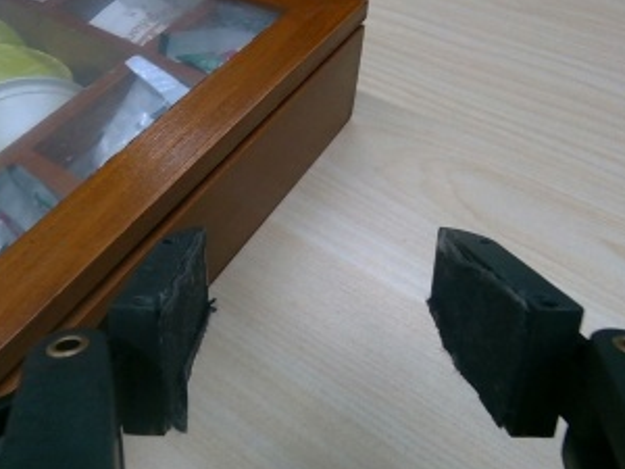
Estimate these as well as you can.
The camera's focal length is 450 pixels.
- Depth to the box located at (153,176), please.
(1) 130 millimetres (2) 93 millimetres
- 1
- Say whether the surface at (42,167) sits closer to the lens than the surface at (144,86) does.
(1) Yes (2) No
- 1
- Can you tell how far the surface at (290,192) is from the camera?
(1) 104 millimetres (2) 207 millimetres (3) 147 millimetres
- 2
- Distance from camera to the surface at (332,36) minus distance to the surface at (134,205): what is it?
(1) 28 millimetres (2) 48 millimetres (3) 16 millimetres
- 2
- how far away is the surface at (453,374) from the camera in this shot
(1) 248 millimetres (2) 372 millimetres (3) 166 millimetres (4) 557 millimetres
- 3
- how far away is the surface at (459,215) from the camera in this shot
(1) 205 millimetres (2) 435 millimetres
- 1
